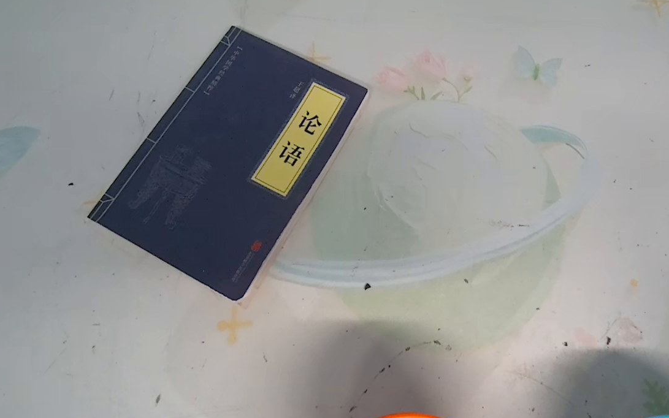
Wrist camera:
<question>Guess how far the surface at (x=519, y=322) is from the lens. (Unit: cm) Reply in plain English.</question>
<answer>About 27.4 centimetres from the camera.</answer>
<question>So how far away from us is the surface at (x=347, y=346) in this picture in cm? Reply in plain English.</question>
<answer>27.7 centimetres, roughly.</answer>
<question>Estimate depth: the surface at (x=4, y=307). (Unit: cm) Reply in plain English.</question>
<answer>It's 30.6 centimetres away.</answer>
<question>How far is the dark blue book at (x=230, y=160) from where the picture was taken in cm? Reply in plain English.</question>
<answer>Its depth is about 32.4 centimetres.</answer>
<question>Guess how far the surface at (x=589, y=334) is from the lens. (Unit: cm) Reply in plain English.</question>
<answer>26.6 centimetres, roughly.</answer>
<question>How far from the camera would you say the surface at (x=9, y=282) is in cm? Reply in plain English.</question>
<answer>Roughly 31.1 centimetres from the viewpoint.</answer>
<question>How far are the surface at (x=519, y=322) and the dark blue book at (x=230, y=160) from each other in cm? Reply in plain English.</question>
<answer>Close to 23.8 centimetres.</answer>
